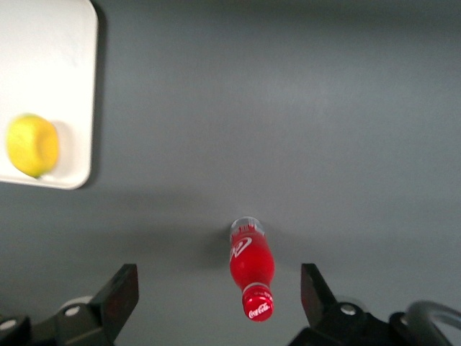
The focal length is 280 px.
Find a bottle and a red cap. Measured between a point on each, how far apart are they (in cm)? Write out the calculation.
Bottle: pixel (252, 264), depth ≈ 28.4 cm
Red cap: pixel (256, 299), depth ≈ 23.7 cm
Gap in the image plane ≈ 1.5 cm
Depth gap = 28.4 − 23.7 = 4.7 cm
Distance = √(gap in the image plane² + depth gap²) = √(1.5² + 4.7²) = 4.9 cm
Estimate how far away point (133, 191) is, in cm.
41.2
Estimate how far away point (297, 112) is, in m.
0.402
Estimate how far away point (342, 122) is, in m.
0.406
